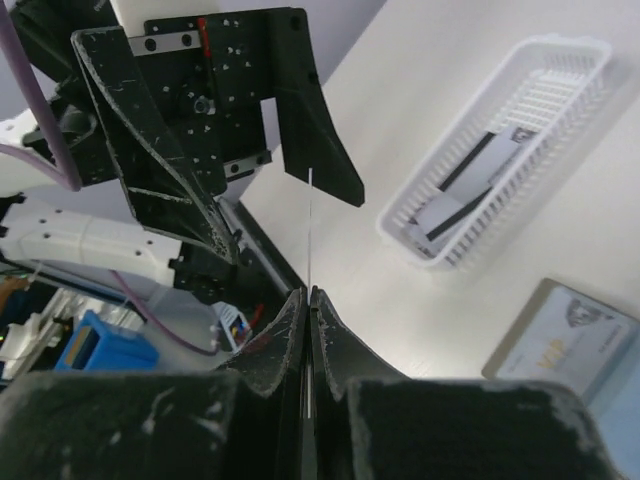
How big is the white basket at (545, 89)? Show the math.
True size ≈ 28.9 cm
Edge pixels: (410, 262), (588, 38)
Size in pixels = sqrt((588 - 410)^2 + (262 - 38)^2) = 286 px
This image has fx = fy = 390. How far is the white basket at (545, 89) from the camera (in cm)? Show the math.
Depth = focal length * true size / size in pixels = 390 * 28.9 / 286 = 39.4 cm
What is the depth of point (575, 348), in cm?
30.0
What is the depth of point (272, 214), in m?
0.681
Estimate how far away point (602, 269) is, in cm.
31.9
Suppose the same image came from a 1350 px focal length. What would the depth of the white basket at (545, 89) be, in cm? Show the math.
Depth = focal length * true size / size in pixels = 1350 * 28.9 / 286 = 136.4 cm
